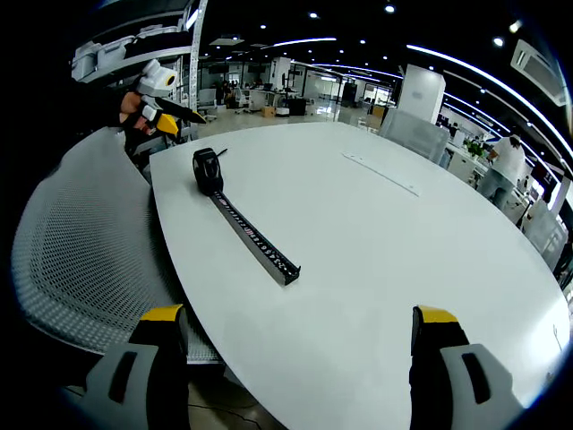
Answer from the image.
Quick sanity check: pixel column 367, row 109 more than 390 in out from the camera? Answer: no
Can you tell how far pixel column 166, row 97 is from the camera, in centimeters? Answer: 27.8 cm
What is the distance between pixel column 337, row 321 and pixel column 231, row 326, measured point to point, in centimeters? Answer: 12.8 cm
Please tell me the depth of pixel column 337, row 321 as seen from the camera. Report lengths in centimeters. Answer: 20.7 cm
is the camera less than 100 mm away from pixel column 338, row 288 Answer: no
